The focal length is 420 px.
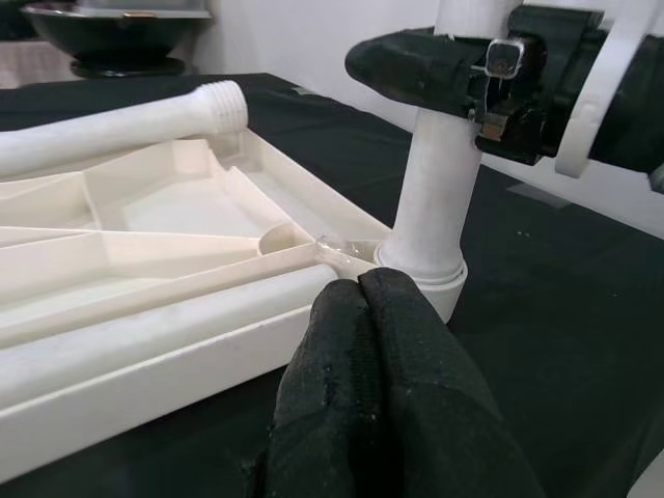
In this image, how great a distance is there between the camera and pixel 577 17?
0.492ft

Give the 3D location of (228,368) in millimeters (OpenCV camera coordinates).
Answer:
(-51, 54, 202)

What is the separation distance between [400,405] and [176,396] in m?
0.162

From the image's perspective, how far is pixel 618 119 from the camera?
15.4cm

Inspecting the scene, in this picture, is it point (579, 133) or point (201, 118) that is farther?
point (201, 118)

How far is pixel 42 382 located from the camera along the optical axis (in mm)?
165

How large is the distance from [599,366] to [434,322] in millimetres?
243

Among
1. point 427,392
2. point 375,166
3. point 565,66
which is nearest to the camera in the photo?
point 427,392

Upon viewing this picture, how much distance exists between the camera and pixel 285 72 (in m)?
0.813

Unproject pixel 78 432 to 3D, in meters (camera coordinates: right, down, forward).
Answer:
(-0.107, 0.073, 0.176)

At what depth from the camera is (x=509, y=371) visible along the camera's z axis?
0.251 metres

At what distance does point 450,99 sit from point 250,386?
0.544ft

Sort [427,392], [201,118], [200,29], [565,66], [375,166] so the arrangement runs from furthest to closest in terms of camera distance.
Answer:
1. [200,29]
2. [375,166]
3. [201,118]
4. [565,66]
5. [427,392]

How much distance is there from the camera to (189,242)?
25.2 cm

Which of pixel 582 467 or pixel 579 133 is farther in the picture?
pixel 582 467

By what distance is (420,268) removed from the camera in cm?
23.5

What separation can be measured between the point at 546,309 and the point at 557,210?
18.8 centimetres

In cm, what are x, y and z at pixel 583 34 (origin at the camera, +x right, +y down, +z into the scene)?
(8.9, -8.0, 15.2)

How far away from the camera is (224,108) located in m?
0.396

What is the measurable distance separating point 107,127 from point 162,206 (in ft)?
0.275

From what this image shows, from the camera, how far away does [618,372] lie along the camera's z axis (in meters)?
0.259

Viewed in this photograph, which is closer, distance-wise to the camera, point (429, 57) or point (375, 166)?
point (429, 57)

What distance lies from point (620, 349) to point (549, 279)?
73mm
